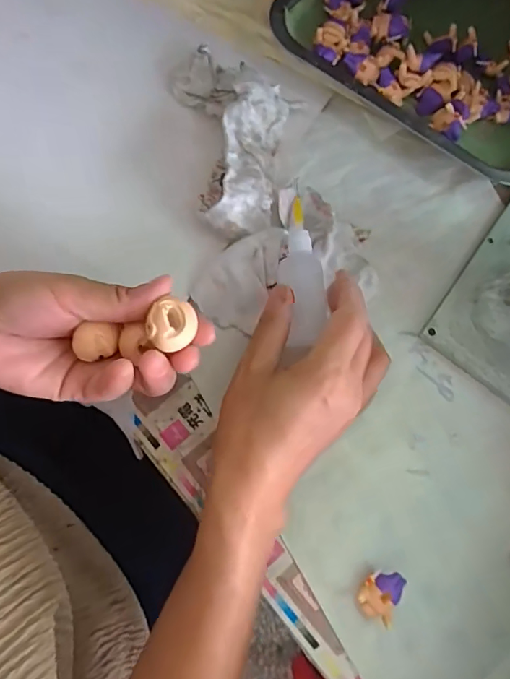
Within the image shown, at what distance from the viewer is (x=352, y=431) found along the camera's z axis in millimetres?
322

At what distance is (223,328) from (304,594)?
0.596 feet

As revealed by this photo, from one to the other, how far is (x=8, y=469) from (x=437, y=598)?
0.314m

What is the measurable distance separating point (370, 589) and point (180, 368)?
18.3cm

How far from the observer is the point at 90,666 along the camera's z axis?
34.2cm

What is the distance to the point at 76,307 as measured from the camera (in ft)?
0.815

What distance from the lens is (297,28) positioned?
1.198 feet

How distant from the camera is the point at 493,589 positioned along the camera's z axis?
303 mm

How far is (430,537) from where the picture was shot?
1.008 feet

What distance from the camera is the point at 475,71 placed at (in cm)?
37.5

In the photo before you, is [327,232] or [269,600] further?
[327,232]

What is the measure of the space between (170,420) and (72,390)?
0.075 meters

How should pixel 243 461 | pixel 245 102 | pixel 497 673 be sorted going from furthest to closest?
pixel 245 102 → pixel 497 673 → pixel 243 461

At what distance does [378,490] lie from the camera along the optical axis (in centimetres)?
31.4

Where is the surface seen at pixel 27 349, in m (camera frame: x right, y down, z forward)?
(-0.125, 0.004, 0.263)

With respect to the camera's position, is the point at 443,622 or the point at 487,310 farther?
the point at 487,310

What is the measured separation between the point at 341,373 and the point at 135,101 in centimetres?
29.5

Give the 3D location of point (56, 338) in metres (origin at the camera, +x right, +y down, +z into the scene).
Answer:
(-0.112, -0.002, 0.270)

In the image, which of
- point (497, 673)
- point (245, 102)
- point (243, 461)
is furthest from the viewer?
point (245, 102)

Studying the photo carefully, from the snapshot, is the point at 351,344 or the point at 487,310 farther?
the point at 487,310

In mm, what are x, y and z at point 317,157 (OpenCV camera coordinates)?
(53, -153, 368)

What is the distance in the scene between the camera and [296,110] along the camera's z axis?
0.364 m

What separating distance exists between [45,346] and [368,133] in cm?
30.2
